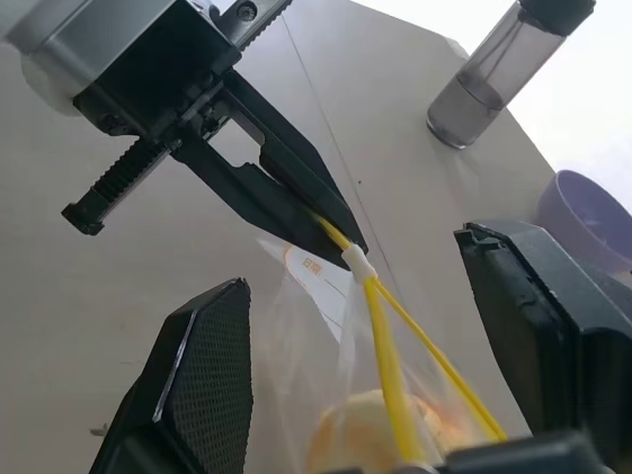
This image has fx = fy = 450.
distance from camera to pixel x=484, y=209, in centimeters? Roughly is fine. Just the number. 47
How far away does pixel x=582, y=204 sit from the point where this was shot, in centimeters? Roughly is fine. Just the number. 50
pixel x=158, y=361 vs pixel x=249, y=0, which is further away pixel x=249, y=0
